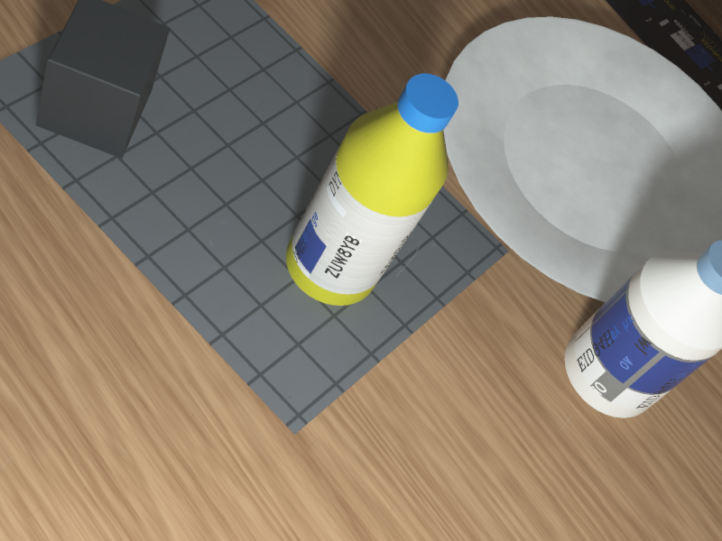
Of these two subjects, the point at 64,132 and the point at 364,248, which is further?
the point at 64,132

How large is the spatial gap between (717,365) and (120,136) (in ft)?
1.43

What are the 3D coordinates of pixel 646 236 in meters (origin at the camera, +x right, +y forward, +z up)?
(0.207, 0.896, 0.025)

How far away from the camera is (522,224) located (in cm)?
85.3

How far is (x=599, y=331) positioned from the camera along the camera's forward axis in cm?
78.1

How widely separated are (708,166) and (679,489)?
0.27m

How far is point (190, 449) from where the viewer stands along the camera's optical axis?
702mm

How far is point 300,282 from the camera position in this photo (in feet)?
2.55

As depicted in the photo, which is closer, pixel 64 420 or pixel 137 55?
pixel 64 420

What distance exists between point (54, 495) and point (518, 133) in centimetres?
43.3

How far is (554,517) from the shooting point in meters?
0.76

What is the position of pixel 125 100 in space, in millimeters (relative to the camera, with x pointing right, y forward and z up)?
(-141, 739, 102)

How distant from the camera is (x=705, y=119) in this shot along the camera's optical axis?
96.6 centimetres

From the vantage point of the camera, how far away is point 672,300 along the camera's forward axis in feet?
2.38

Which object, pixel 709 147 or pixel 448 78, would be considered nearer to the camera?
pixel 448 78

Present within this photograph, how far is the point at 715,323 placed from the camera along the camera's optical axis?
727mm

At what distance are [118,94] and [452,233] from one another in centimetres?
24.7
